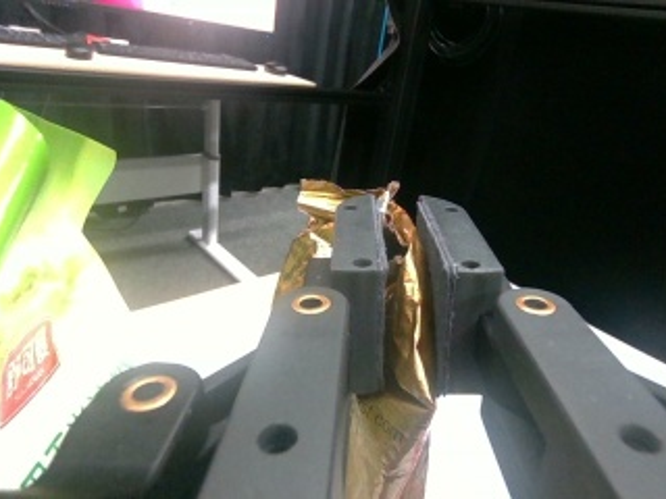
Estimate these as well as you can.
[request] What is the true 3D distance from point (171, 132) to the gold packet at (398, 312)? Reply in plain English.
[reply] About 208 cm, straight-line.
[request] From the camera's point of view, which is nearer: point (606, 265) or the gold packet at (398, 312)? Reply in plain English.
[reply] The gold packet at (398, 312), I think.
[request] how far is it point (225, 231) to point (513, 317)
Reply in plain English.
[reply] 202 cm or so.
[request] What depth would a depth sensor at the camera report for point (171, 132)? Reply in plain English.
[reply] Roughly 198 cm.
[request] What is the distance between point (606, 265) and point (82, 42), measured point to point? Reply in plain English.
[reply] My estimate is 144 cm.
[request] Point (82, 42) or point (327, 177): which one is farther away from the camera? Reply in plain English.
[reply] Point (327, 177), I'd say.
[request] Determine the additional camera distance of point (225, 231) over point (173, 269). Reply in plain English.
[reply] 31 cm.
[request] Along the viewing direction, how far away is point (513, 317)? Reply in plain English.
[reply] 7 cm, roughly.
